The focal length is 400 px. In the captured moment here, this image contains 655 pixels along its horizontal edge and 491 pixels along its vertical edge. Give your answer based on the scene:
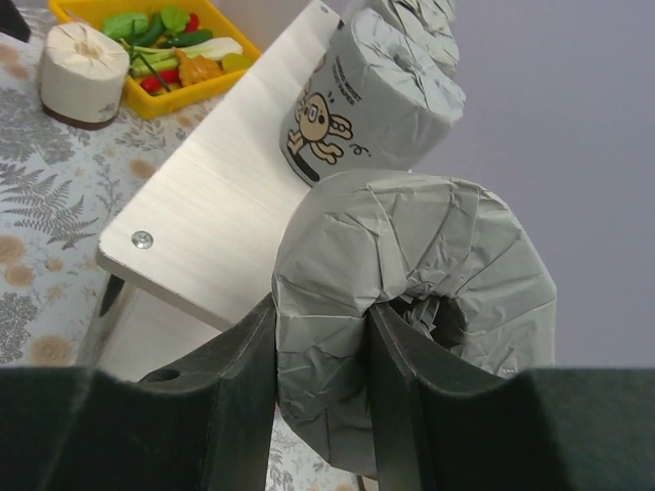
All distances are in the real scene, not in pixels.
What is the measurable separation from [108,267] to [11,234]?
1.341ft

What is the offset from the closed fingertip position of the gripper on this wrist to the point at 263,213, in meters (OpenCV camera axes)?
(-0.046, -0.046, 0.145)

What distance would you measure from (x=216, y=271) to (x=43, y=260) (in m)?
0.41

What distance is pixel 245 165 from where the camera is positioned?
1.011ft

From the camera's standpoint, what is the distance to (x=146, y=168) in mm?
679

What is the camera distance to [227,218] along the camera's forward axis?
274 millimetres

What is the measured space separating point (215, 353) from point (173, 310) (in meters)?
0.46

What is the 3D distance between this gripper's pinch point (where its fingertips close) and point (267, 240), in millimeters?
142

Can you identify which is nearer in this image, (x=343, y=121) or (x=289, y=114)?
(x=343, y=121)

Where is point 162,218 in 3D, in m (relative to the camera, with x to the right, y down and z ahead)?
(-0.102, -0.019, 0.246)

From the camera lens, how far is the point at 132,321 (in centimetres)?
47.9

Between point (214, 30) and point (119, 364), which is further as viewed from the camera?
point (214, 30)

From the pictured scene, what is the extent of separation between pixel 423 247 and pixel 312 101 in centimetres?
21.3

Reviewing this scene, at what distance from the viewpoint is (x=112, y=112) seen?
2.144 feet

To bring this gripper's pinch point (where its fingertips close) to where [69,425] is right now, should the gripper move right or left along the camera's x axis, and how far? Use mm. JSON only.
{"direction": "left", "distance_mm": 20}

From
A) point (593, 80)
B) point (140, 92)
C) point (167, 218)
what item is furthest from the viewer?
point (140, 92)

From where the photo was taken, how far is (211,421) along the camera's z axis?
58mm

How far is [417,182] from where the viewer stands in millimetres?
124

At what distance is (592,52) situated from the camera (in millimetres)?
561

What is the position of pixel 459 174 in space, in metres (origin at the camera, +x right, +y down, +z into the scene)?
(0.238, -0.138, 0.730)

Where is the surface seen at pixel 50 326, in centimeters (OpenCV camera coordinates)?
(-33.8, 9.4, 48.5)

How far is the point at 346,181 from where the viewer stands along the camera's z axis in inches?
5.41

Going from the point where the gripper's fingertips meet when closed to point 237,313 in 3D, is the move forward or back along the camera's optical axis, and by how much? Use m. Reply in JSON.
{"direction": "forward", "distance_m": 0.093}

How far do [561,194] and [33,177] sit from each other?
0.79 metres

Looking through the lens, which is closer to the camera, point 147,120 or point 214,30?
point 147,120

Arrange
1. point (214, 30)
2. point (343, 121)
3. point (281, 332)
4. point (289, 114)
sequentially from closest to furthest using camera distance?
point (281, 332) < point (343, 121) < point (289, 114) < point (214, 30)

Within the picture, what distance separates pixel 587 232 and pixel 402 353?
0.67 m
